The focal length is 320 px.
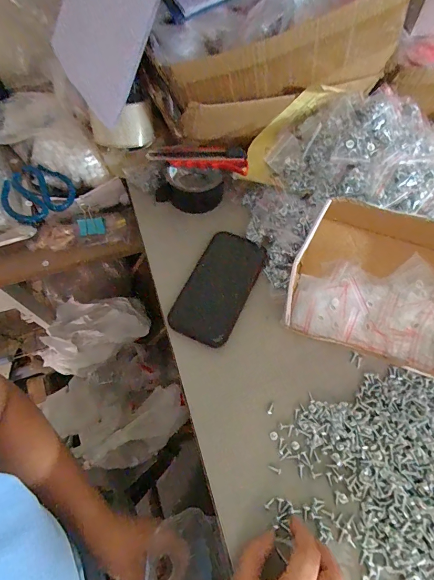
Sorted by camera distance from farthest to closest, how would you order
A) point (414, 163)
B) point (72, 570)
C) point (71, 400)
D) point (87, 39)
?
point (71, 400), point (87, 39), point (414, 163), point (72, 570)

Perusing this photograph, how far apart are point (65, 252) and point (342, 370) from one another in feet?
1.544

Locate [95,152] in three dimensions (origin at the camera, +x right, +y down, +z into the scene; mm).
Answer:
(-190, -216, 508)

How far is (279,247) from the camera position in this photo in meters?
0.453

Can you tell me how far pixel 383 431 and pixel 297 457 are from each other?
9.6cm

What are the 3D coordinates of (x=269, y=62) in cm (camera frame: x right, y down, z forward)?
(6.5, -28.0, 40.0)

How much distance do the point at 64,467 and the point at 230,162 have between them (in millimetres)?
450

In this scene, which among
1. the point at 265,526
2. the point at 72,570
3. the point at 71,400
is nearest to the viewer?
the point at 72,570

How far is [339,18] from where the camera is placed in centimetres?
38.1

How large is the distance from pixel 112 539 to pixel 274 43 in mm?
597

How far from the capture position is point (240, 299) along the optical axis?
0.424 m

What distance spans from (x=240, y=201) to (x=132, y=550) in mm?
474

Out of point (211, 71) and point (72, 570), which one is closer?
point (72, 570)

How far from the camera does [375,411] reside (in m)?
0.359

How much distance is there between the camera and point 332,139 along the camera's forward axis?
17.88 inches

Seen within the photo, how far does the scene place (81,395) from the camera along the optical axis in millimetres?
732

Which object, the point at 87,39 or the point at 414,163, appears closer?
the point at 414,163

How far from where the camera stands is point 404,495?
0.316 metres

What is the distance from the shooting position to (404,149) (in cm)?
43.8

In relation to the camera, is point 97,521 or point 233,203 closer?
point 97,521

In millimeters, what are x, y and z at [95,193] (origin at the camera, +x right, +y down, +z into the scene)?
(-205, -163, 545)

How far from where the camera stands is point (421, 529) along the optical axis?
304mm

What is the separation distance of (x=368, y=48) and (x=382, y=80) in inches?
2.82
